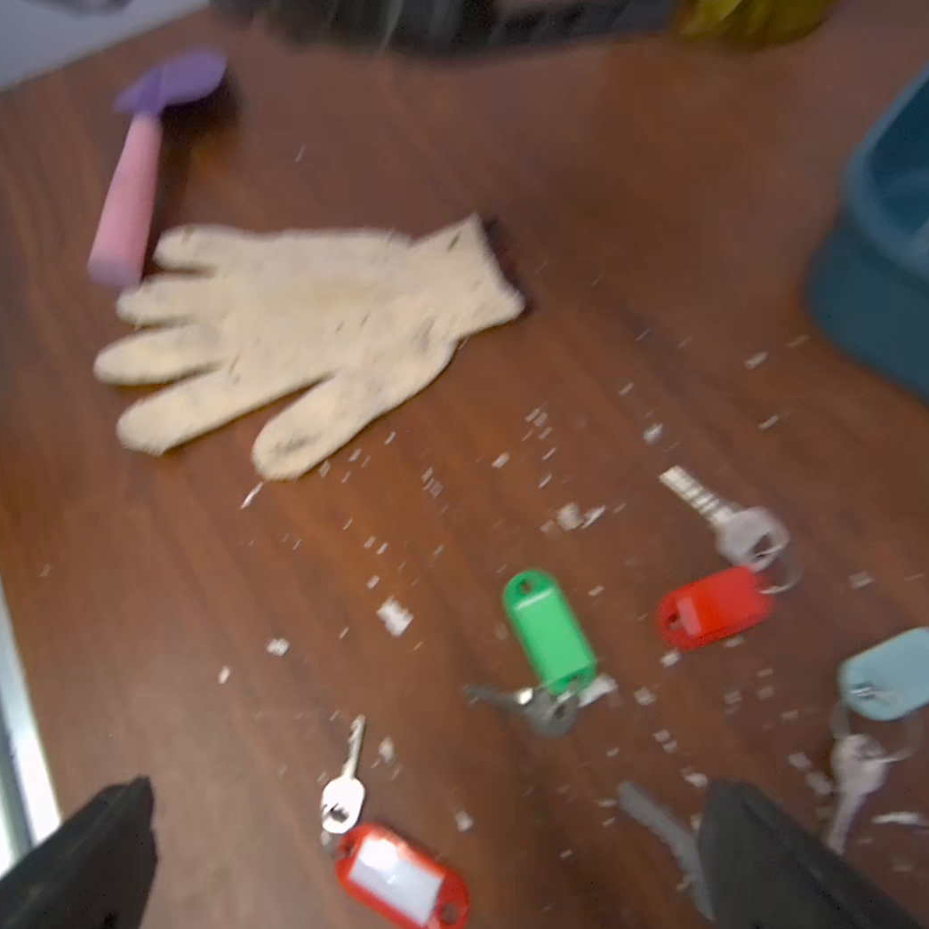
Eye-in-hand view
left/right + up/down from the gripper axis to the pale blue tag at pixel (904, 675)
Right 19.1 cm and down 7.7 cm.

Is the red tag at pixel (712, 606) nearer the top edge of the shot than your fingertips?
Yes.

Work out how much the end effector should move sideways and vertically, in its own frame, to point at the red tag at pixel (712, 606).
Right 12.3 cm and down 6.2 cm.

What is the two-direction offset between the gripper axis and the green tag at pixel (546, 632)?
Right 5.8 cm and down 7.3 cm.

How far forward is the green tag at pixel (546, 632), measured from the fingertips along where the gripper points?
13.0 cm.

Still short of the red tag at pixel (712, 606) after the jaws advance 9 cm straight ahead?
Yes.

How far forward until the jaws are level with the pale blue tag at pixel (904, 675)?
11.2 cm.

